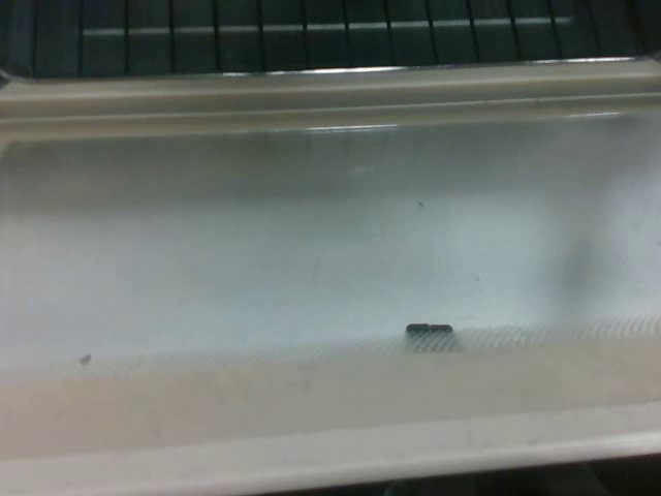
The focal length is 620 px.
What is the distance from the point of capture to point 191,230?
1.101 ft

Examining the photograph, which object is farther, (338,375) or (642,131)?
(642,131)

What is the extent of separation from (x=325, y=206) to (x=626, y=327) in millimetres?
174

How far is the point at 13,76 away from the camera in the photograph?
29.2cm

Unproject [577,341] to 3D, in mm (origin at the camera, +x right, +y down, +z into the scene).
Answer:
(130, 50, 333)

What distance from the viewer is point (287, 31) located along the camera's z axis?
1.171ft

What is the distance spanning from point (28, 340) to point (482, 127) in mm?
271

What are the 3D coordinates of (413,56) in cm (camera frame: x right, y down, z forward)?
(4.7, -10.9, 35.7)

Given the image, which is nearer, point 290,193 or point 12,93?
point 12,93

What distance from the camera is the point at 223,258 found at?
1.091 ft

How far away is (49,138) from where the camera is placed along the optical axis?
33.9cm

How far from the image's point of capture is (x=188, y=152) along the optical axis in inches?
13.74

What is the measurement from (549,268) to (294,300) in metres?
0.141

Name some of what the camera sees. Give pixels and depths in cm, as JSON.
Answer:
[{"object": "rack", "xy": [311, 31], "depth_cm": 35.7}]

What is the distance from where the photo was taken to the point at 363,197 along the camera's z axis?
0.349m

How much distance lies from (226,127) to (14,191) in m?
0.116

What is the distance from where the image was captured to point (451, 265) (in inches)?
13.43
